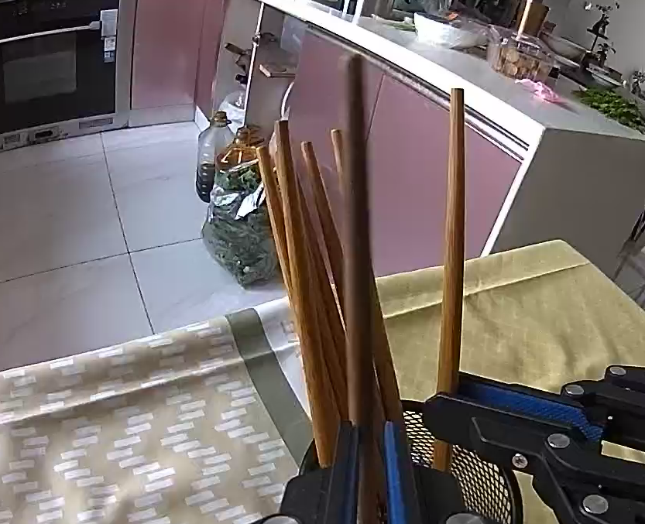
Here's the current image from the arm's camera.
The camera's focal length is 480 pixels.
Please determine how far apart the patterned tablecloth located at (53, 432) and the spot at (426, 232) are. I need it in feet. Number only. 2.7
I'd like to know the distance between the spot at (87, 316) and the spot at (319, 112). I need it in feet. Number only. 2.9
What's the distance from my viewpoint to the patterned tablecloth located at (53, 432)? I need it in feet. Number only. 0.8
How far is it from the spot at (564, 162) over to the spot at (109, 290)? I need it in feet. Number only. 4.1
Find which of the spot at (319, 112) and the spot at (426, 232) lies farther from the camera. spot at (319, 112)
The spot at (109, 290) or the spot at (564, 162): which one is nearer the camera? spot at (564, 162)
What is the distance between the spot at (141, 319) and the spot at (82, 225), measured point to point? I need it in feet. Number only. 1.8
